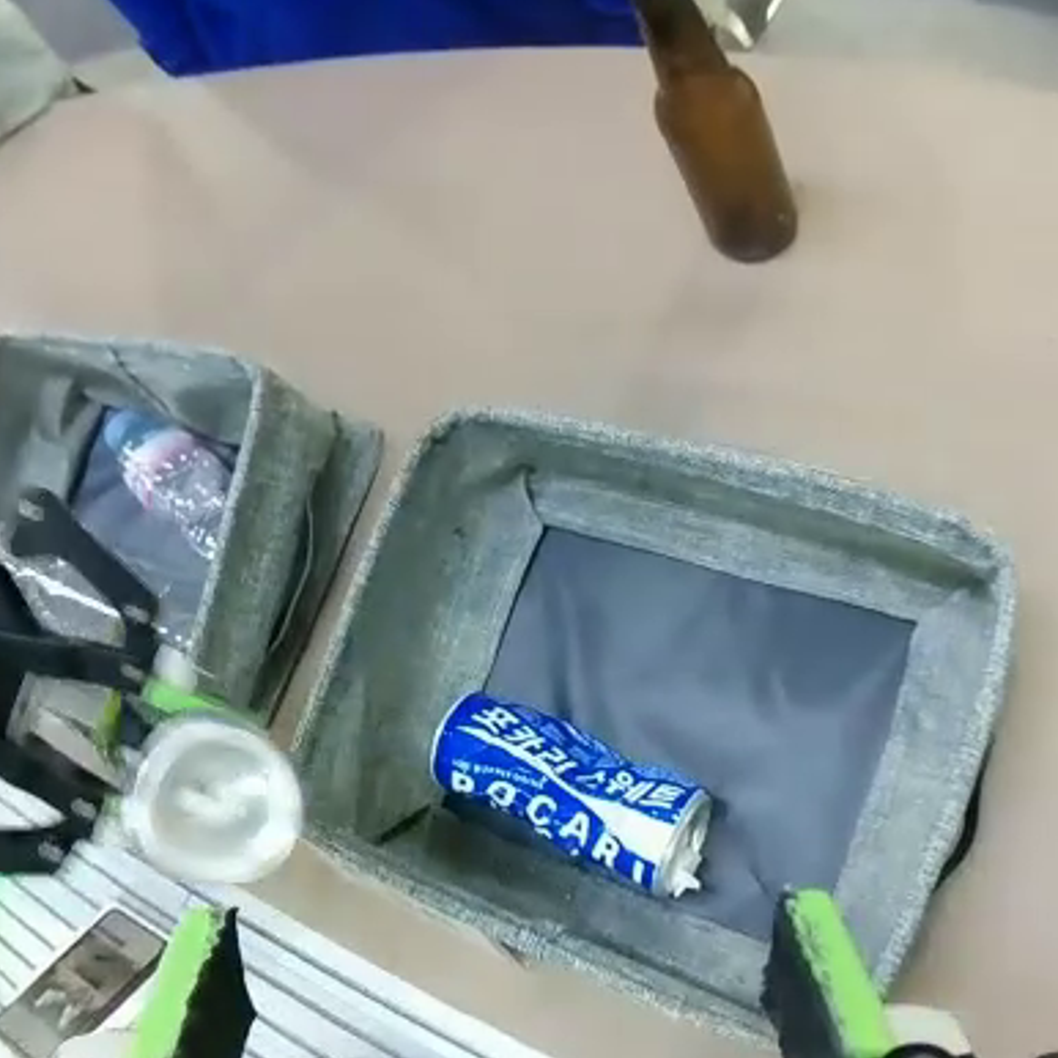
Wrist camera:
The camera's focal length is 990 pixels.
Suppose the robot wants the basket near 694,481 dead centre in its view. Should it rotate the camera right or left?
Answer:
right
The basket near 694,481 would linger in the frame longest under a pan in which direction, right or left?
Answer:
right
